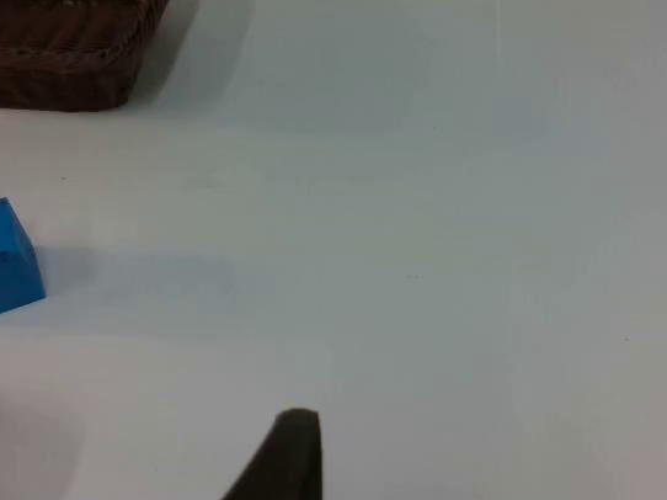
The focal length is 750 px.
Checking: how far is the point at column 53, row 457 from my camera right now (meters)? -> Around 0.416 meters
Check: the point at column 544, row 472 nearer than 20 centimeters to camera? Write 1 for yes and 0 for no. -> 0
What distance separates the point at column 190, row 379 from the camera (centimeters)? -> Around 44.3 centimeters
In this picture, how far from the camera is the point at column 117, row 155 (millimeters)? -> Around 573 millimeters
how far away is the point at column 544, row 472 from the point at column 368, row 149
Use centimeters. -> Around 27.3 centimeters
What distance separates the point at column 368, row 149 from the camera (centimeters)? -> Around 56.9 centimeters
